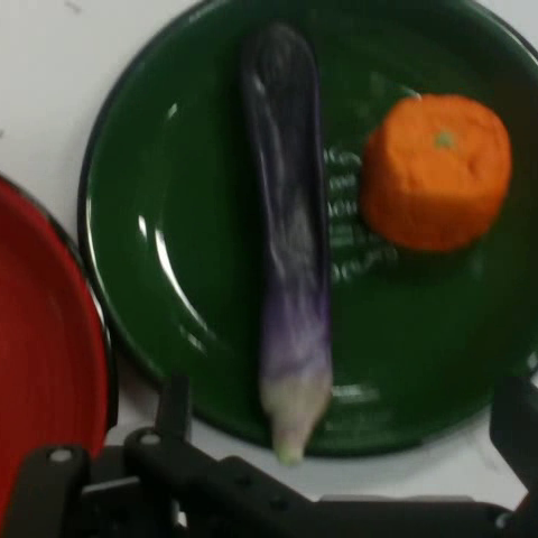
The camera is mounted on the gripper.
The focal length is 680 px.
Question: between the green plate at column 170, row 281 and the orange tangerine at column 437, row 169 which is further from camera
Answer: The green plate

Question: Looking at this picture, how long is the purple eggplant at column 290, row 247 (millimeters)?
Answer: 193 mm

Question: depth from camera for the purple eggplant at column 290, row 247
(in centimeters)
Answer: 28.6 cm

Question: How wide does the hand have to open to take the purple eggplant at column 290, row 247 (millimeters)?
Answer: 27 mm

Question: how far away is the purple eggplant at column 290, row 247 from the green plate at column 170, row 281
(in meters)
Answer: 0.063 m

